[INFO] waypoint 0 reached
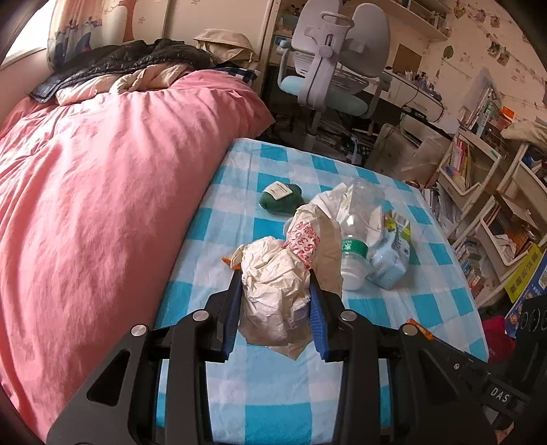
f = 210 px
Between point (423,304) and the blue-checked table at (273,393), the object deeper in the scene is point (423,304).
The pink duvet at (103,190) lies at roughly eighteen centimetres from the camera.
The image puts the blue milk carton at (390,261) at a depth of twenty-one centimetres.
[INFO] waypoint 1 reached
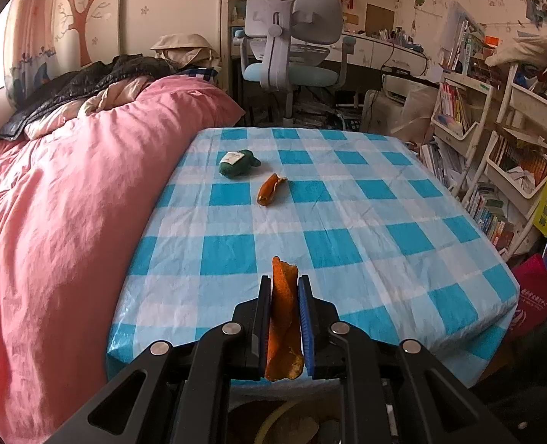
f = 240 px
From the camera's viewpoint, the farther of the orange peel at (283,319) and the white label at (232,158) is the white label.
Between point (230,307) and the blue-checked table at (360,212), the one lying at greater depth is the blue-checked table at (360,212).
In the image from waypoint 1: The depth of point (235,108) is eighty-three centimetres.
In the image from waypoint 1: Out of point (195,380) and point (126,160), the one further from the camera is point (126,160).
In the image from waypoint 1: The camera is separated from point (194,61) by ninety centimetres.
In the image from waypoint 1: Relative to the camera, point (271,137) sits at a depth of forty-seven centimetres.
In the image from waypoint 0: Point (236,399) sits twelve centimetres from the camera.
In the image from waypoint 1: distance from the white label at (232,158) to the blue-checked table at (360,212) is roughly twenty centimetres
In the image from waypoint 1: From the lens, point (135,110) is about forty-nine centimetres away.
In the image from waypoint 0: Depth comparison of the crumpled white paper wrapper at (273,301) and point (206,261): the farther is point (206,261).
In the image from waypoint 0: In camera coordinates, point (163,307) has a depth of sixteen centimetres.
